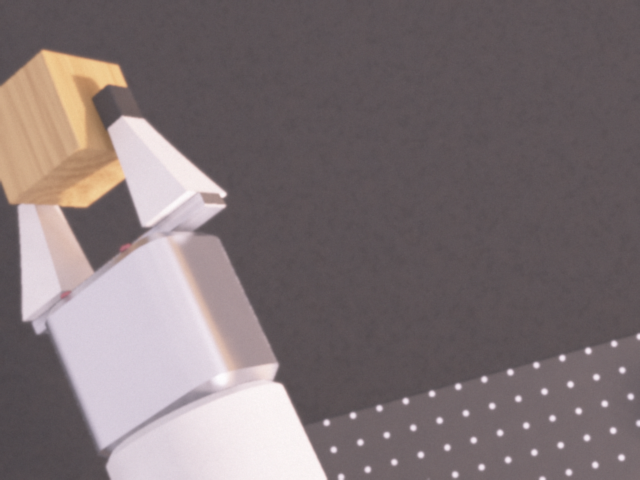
1. Please tell me the depth of the spot at (603,57) as seen from the camera.
Its depth is about 146.0 cm.
2. Camera distance of the block at pixel (57,132)?
Close to 40.0 cm.
3. The spot at (490,288) is how far from the camera?
Somewhere near 140.7 cm.
4. What's the camera depth reading for the spot at (195,146)?
The depth is 143.7 cm.
